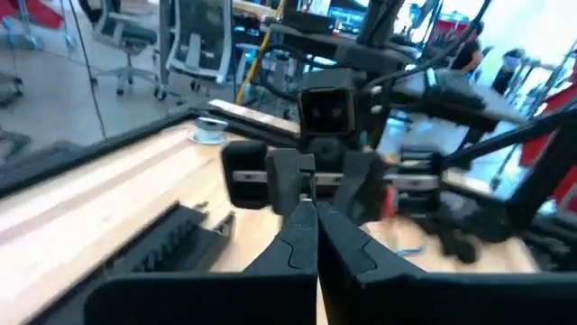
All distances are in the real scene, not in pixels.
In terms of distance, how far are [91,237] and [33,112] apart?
276.3cm

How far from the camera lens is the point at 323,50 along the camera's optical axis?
3.008 feet

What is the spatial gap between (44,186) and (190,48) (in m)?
2.269

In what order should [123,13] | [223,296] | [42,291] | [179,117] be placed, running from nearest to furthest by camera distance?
[223,296] → [42,291] → [179,117] → [123,13]

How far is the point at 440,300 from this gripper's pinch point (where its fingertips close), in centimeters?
7.4

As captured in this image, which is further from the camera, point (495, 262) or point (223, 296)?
point (495, 262)

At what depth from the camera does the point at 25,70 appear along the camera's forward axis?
3.005 metres

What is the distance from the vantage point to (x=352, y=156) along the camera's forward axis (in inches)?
9.93

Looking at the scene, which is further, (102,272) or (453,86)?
(453,86)

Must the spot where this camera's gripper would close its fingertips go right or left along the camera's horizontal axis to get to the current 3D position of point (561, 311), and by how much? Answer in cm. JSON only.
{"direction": "right", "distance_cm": 2.4}

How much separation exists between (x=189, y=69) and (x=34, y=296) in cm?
245.7

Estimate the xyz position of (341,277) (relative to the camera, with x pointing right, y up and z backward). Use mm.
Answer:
(12, -27, -71)

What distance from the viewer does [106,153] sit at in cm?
51.2

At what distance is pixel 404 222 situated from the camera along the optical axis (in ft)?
1.661

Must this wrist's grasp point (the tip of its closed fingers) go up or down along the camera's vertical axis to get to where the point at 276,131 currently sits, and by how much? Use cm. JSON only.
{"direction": "up", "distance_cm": 10.2}

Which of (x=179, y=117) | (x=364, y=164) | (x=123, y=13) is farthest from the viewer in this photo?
(x=123, y=13)

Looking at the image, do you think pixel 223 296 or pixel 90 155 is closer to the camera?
pixel 223 296

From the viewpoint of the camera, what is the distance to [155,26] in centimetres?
288.7

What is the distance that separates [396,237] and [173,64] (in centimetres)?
254.5

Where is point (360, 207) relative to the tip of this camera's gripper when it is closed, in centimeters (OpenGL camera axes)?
(4.6, -1.4, -12.5)

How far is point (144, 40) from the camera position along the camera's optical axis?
2.912 metres

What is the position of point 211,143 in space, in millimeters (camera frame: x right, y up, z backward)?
(-169, 48, -621)

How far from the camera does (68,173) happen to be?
0.450 m

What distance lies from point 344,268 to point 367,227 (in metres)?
0.429

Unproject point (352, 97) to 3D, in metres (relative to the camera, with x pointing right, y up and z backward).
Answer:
(0.051, 0.056, -0.240)

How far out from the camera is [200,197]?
0.460 m

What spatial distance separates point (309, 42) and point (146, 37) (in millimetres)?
2640
